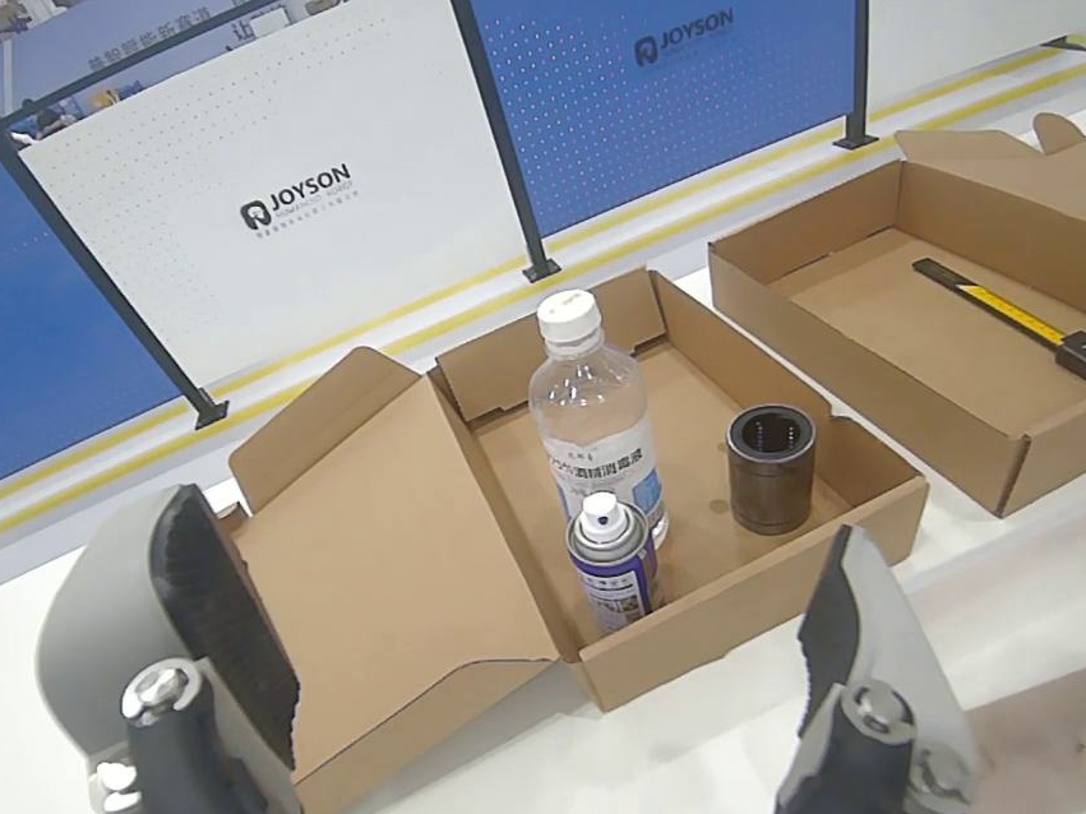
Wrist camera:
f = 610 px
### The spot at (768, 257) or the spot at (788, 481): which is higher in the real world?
spot at (788, 481)

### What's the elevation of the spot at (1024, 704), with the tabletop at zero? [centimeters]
0.0

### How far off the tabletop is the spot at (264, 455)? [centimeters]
5.3

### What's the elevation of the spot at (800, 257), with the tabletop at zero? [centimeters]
1.5

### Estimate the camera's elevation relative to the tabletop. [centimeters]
34.0

